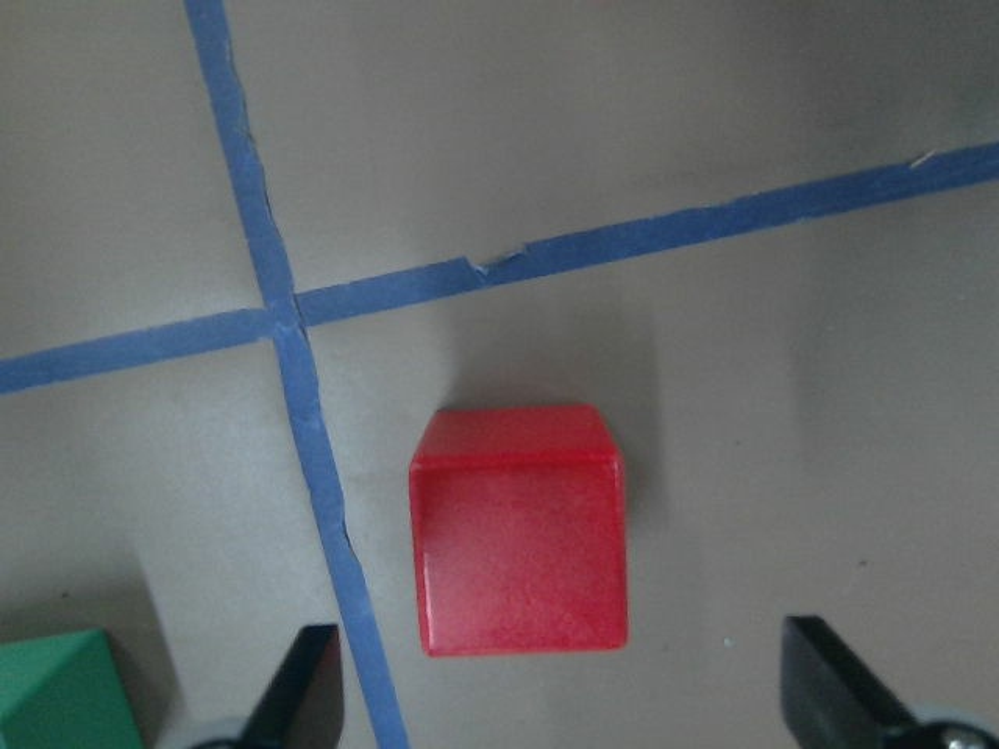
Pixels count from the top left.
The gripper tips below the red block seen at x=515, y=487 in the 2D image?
Yes
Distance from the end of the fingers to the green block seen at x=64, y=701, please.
146 mm
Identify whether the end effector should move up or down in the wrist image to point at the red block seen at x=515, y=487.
Up
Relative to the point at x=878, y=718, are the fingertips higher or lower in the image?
Higher
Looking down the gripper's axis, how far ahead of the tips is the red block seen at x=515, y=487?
9 mm
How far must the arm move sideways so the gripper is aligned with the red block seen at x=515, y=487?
Left 9 mm
